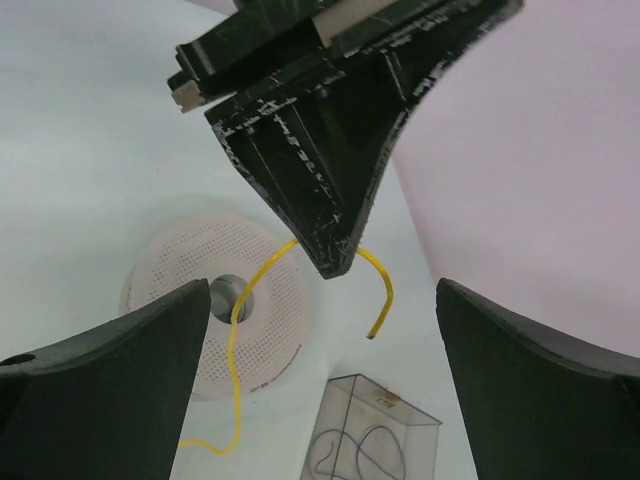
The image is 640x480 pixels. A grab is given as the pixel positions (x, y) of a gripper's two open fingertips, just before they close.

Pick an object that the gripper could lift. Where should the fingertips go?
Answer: [[338, 401], [353, 365]]

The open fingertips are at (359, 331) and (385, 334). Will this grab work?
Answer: Yes

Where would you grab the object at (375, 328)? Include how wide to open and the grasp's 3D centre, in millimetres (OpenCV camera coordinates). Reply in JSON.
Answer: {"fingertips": [[364, 319], [389, 315]], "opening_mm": 51, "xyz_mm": [74, 106, 551]}

